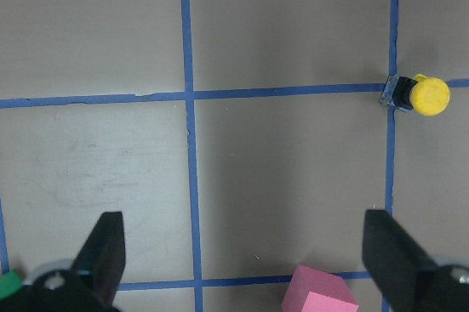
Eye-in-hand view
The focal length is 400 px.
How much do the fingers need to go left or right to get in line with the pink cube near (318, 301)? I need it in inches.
3.9 inches right
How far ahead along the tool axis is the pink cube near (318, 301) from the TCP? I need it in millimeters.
248 millimeters
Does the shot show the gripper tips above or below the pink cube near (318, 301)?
above
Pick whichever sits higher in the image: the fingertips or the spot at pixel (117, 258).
the fingertips
